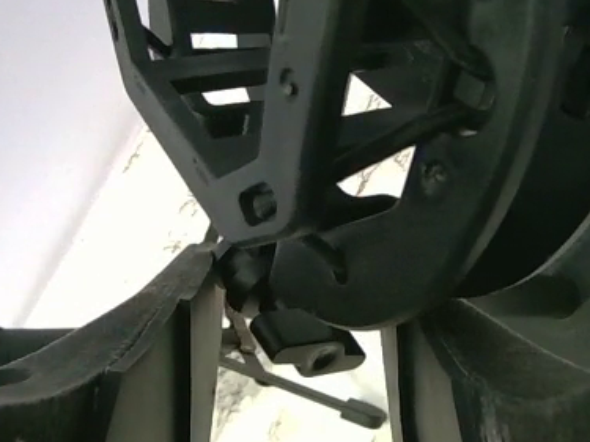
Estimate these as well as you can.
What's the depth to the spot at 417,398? 0.101 metres
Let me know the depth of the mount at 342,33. 0.072 metres
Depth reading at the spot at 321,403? 0.354 metres
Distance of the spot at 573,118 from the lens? 0.089 metres
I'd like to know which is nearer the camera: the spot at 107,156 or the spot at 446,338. The spot at 446,338
